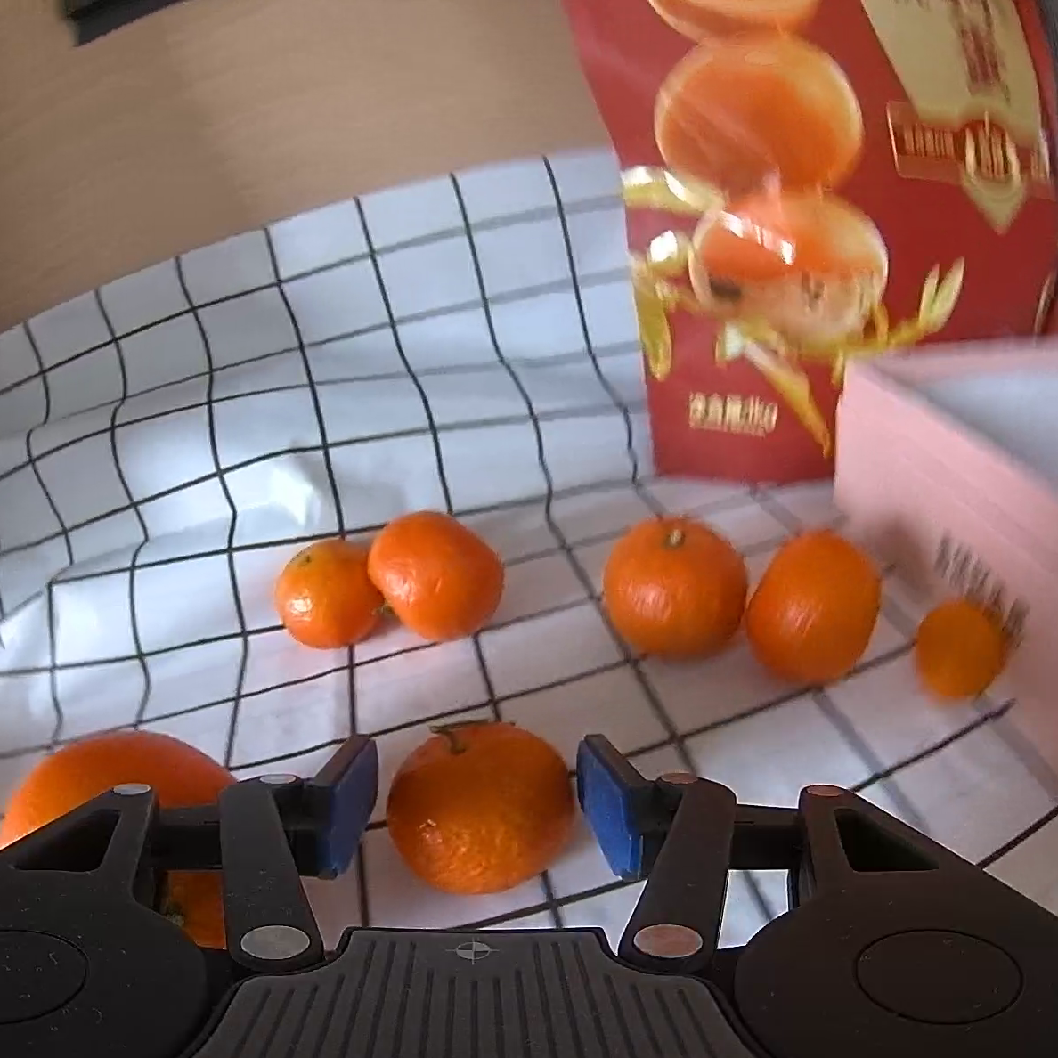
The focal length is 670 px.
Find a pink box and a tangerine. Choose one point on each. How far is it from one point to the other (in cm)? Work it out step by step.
Pink box: at (980, 464), depth ≈ 15.3 cm
Tangerine: at (435, 573), depth ≈ 22.4 cm
Gap across the image ≈ 16.6 cm
Depth gap = 22.4 - 15.3 = 7.1 cm
Total distance = √(gap across the image² + depth gap²) = √(16.6² + 7.1²) = 18.1 cm
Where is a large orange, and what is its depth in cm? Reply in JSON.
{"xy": [480, 809], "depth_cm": 14.6}
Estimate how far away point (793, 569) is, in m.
0.174
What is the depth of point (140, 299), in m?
0.288
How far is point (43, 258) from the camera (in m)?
0.265
